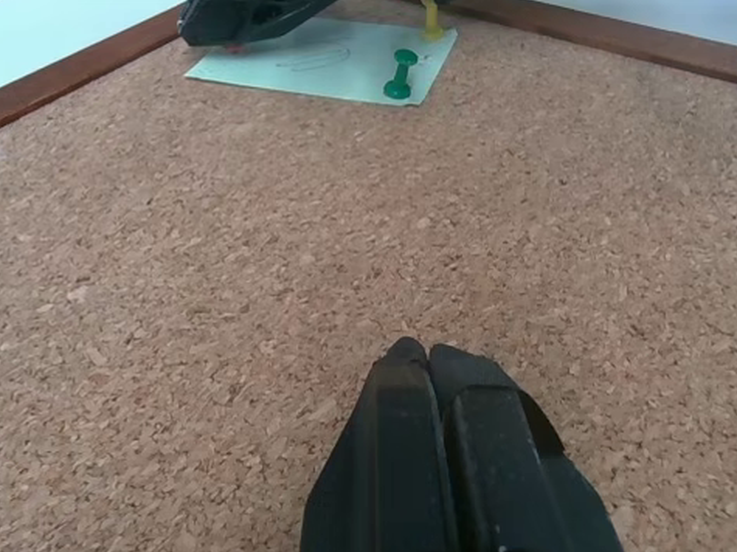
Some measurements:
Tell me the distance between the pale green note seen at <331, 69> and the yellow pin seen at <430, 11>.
40 millimetres

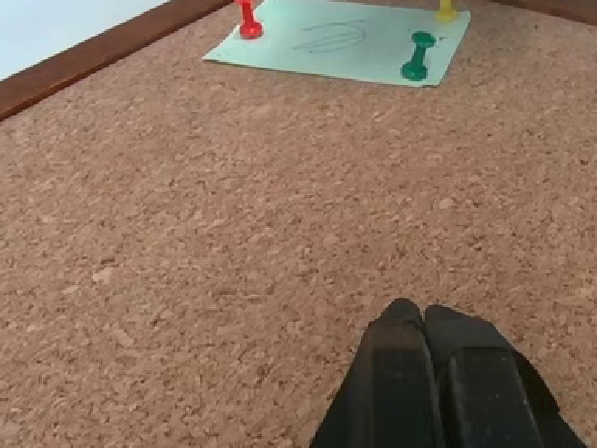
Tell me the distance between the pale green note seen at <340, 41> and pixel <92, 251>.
105 millimetres

